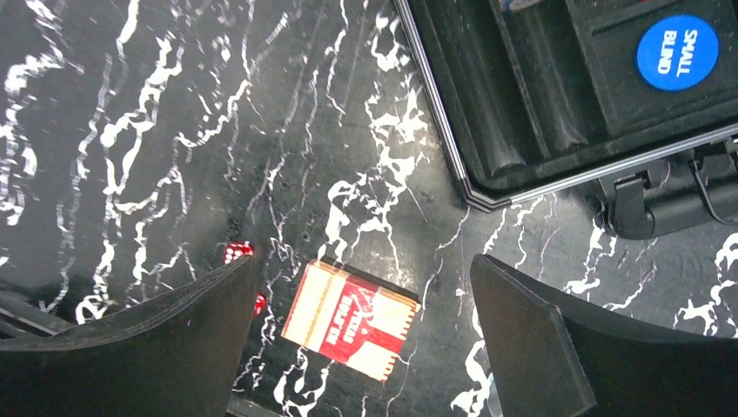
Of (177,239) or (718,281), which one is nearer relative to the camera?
(718,281)

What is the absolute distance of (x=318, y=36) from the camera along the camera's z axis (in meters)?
0.298

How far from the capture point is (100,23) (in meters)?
0.326

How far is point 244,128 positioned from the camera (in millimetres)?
314

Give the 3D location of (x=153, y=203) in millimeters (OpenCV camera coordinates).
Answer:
(-192, -8, 333)

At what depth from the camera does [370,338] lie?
29.2cm

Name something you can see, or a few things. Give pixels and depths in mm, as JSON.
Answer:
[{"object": "red-and-yellow card box", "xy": [352, 321], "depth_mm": 293}, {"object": "blue round disc", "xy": [677, 53], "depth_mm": 249}]

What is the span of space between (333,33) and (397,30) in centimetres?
5.0

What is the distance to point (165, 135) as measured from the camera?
32.6cm

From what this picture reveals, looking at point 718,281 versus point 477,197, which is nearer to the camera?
point 477,197

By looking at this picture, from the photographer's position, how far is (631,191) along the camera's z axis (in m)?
0.237

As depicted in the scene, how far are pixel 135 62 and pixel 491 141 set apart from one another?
1.004ft

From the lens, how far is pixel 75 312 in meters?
0.356

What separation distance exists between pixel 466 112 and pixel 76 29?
0.346 meters

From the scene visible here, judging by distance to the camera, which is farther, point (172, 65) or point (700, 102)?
point (172, 65)

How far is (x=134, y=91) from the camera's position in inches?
12.86

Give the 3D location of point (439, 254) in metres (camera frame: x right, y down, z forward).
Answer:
(0.055, 0.033, 0.299)

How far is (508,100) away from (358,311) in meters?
0.191
